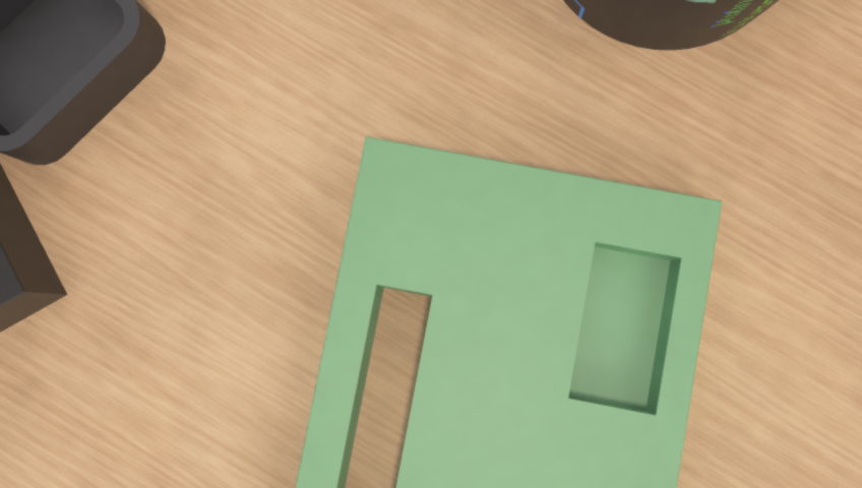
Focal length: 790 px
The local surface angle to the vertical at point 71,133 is 0 degrees.
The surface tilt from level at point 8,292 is 1 degree.
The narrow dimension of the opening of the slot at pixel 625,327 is 0.031 m.
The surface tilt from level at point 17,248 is 90 degrees.
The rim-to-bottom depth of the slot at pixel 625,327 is 0.015 m.
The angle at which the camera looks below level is 84 degrees.
